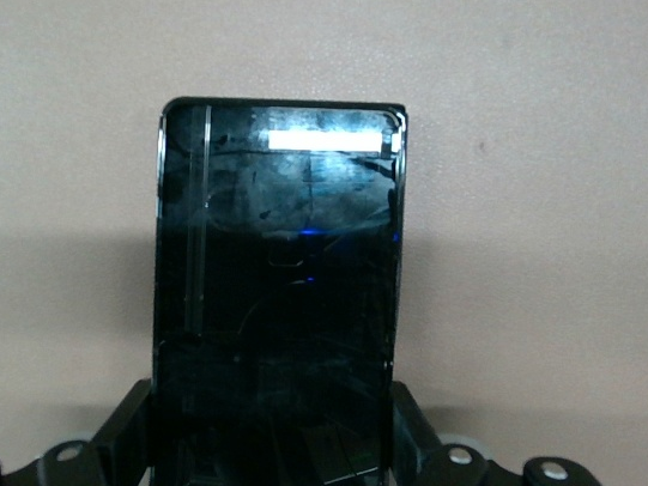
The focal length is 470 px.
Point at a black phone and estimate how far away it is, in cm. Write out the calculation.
Location: (279, 211)
Edges: (154, 300), (395, 306)
Size in pixels = sqrt((395 - 154)^2 + (306 - 300)^2) = 241 px
Real size: about 6.8 cm
Depth = focal length * real size / size in pixels = 470 * 6.8 / 241 = 13.3 cm
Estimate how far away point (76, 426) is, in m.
0.15
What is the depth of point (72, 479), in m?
0.10
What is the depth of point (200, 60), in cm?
14.0
